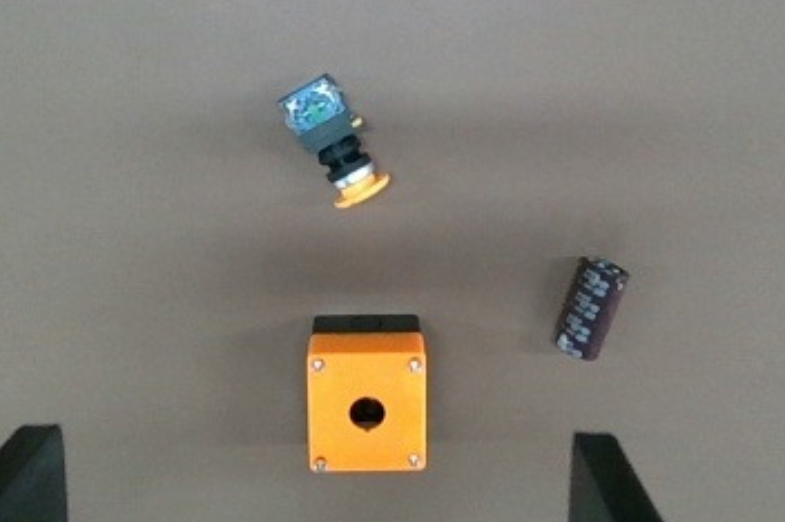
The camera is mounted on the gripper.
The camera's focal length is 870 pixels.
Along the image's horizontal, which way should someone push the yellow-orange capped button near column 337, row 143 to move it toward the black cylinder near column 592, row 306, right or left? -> right
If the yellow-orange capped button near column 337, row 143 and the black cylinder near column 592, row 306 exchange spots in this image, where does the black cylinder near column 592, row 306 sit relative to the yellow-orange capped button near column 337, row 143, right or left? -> left
